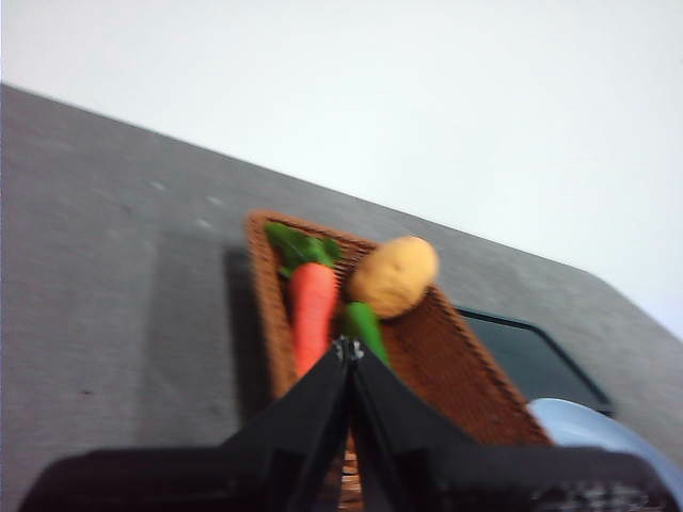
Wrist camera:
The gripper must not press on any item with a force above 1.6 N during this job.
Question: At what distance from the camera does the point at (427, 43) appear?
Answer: 74.9 cm

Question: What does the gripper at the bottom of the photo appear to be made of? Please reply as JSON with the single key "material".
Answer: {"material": "plastic"}

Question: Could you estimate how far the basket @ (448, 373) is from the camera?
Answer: 39.7 cm

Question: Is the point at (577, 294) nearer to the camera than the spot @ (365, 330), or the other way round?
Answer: the spot @ (365, 330)

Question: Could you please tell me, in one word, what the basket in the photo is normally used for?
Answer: Holding

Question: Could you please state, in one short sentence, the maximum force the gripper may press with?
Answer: The maximum force is 1.6 N.

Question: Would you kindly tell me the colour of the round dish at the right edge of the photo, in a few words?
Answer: Pale blue

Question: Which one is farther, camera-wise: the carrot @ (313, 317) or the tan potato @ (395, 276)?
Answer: the tan potato

